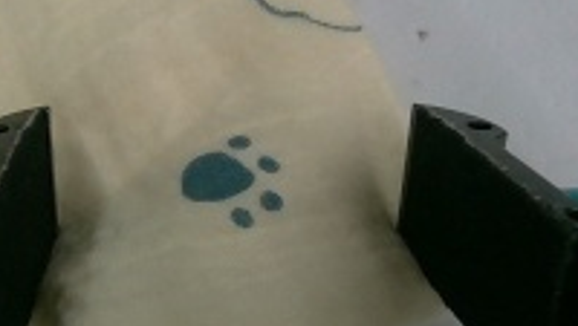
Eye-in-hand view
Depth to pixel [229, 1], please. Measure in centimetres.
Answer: 10 centimetres
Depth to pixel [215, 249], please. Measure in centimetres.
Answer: 9 centimetres
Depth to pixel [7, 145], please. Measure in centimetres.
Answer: 7 centimetres
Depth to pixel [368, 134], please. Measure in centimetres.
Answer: 10 centimetres
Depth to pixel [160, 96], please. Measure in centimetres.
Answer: 10 centimetres
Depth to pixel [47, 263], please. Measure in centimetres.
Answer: 8 centimetres
